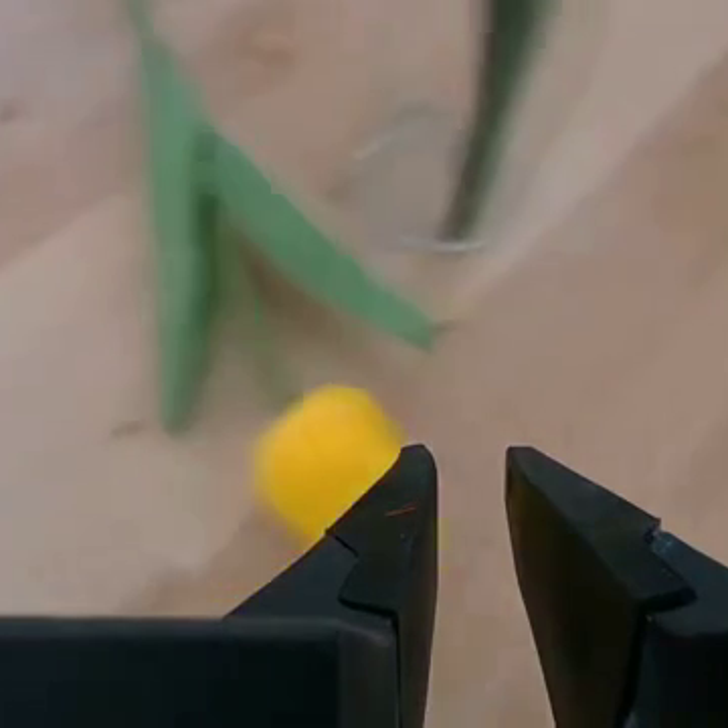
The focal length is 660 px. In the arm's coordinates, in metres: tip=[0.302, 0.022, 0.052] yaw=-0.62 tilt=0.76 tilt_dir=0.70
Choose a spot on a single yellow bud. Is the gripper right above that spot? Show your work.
Single yellow bud: at (326, 456)
Where the gripper would land: (392, 534)
Gap right in the image ≈ -0.020 m
Gap up in the image ≈ 0.013 m
Image right, in the arm's axes = (cos(yaw), sin(yaw)) = (cos(-0.62), sin(-0.62)) = (0.814, -0.581)
Image up, in the arm's axes = (-sin(yaw), cos(yaw)) = (0.581, 0.814)
Move = gap right * image right + gap up * image up = -0.020 * (0.814, -0.581) + 0.013 * (0.581, 0.814) = (-0.009, 0.022) m
Target = tip + move = (0.302, 0.022) + (-0.009, 0.022) = (0.293, 0.044) m
Distance to move = sqrt((-0.009)^2 + 0.022^2) = 0.024 m
Lined up (within 0.02 m)? 0.024 >= 0.02, so no
